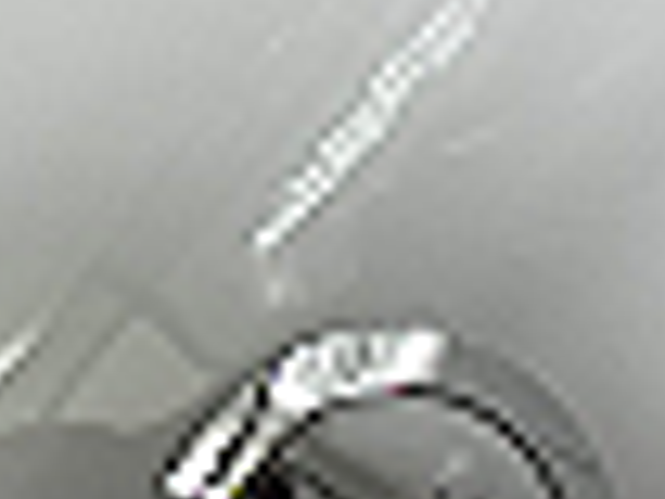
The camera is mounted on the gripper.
Q: Estimate how far from the lens the point at column 658, row 134 is. (in centimetres)
A: 17.9
Q: Please verify whether the lens is less than 8.7 centimeters from the point at column 453, row 83. Reply YES or NO.
A: NO
Q: At what distance from the camera does the point at column 569, row 185 appear (centimetres)?
A: 17.7
Q: Please report the distance between the lens and the point at column 633, row 147. (in centimetres)
A: 17.8
Q: Please tell me the depth of the point at column 581, row 159 as seen from the camera. (in centimetres)
A: 17.7
Q: What depth does the camera see the point at column 620, row 249 at (centimetres)?
A: 17.7
Q: Let me check the distance from the point at column 569, row 185 to the point at column 620, row 249. (in centimetres)
A: 1.3
